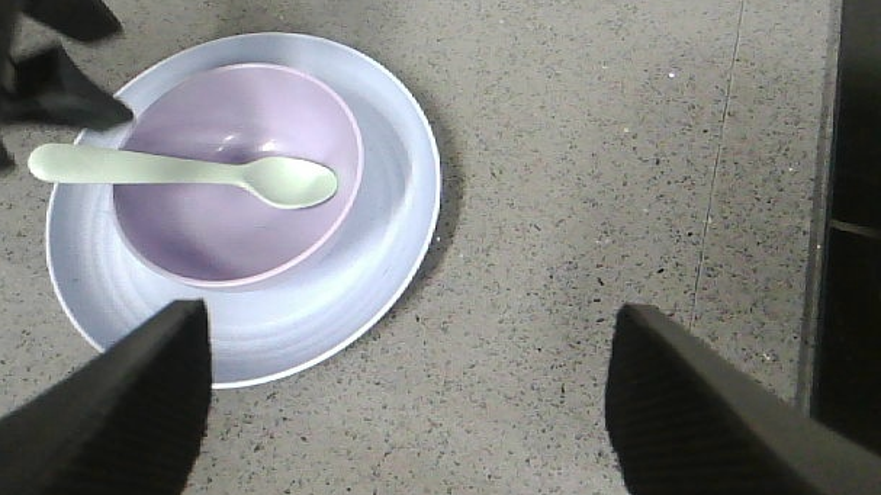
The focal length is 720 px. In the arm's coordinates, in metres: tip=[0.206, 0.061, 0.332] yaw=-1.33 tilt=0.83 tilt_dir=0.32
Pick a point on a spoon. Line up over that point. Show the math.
Spoon: at (282, 182)
Spot straight below the gripper: (445, 471)
Gap right in the image ~ -0.091 m
Gap up in the image ~ 0.150 m
Image right, in the arm's axes = (cos(yaw), sin(yaw)) = (cos(-1.33), sin(-1.33)) = (0.238, -0.971)
Image up, in the arm's axes = (-sin(yaw), cos(yaw)) = (0.971, 0.238)
Move = gap right * image right + gap up * image up = -0.091 * (0.238, -0.971) + 0.150 * (0.971, 0.238) = (0.124, 0.124) m
New position = tip + move = (0.206, 0.061) + (0.124, 0.124) = (0.330, 0.185) m
Length of the move = sqrt(0.124**2 + 0.124**2) = 0.175 m
Already lined up (within 0.02 m)? 0.175 >= 0.02, so no
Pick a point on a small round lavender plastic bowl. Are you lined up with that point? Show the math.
Small round lavender plastic bowl: at (211, 237)
Spot straight below the gripper: (445, 471)
Gap right in the image ~ -0.130 m
Gap up in the image ~ 0.120 m
Image right, in the arm's axes = (cos(yaw), sin(yaw)) = (cos(-1.33), sin(-1.33)) = (0.238, -0.971)
Image up, in the arm's axes = (-sin(yaw), cos(yaw)) = (0.971, 0.238)
Move = gap right * image right + gap up * image up = -0.130 * (0.238, -0.971) + 0.120 * (0.971, 0.238) = (0.086, 0.155) m
New position = tip + move = (0.206, 0.061) + (0.086, 0.155) = (0.292, 0.216) m
Length of the move = sqrt(0.086**2 + 0.155**2) = 0.177 m
Lined up (within 0.02 m)? 0.177 >= 0.02, so no
